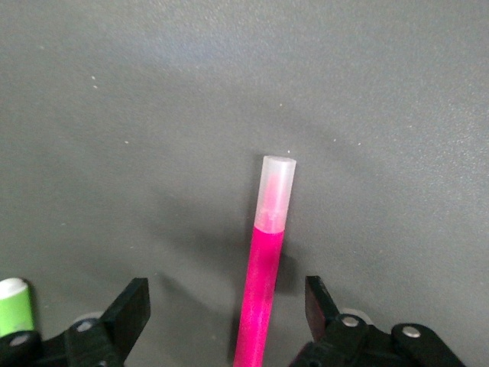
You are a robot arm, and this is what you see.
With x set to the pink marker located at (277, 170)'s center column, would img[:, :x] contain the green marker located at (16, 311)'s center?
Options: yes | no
yes

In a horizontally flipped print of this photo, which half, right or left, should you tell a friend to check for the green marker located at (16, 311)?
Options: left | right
right

